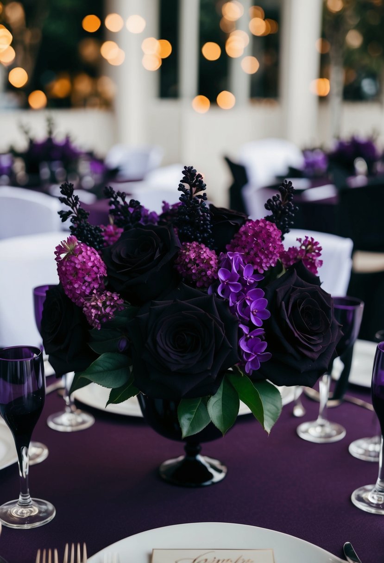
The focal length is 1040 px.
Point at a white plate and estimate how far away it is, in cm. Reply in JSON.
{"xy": [132, 403], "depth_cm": 144.2}
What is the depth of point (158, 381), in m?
1.070
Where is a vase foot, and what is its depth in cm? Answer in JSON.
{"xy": [192, 471], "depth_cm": 126.0}
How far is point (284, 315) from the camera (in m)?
1.109
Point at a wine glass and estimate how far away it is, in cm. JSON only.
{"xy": [70, 409], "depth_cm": 141.7}
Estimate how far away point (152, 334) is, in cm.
107.3
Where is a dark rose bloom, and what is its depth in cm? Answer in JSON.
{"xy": [299, 328], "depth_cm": 111.8}
